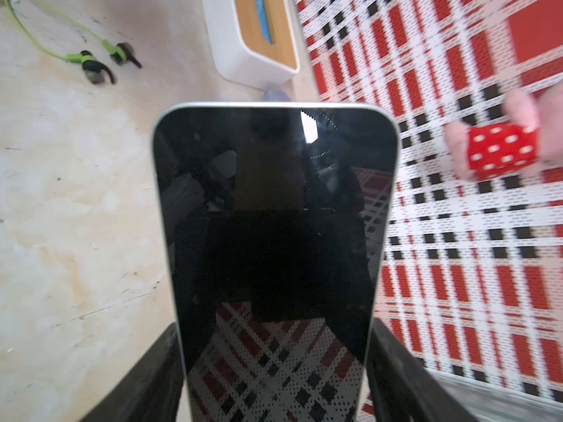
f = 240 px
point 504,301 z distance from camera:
0.435 m
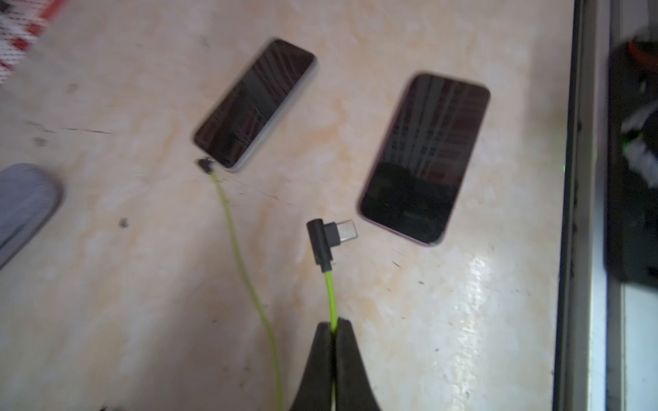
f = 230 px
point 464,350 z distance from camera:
0.161 m
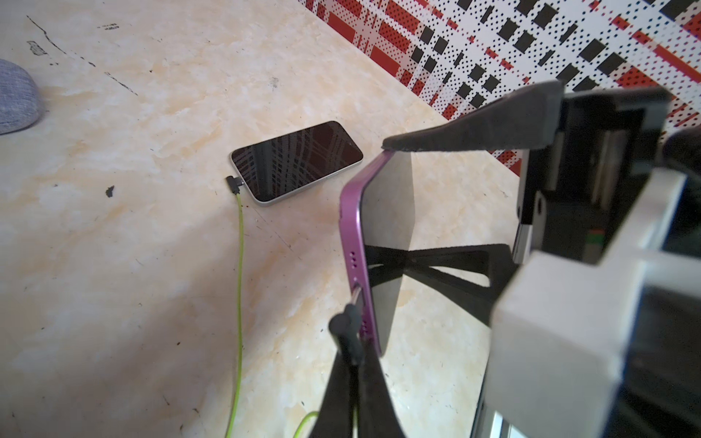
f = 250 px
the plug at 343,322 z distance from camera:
0.069 m
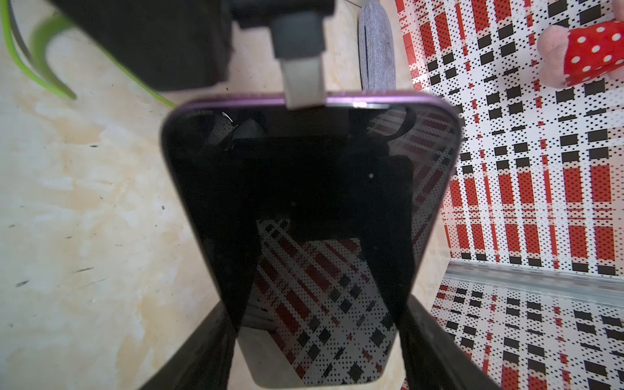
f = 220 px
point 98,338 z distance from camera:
0.130 m
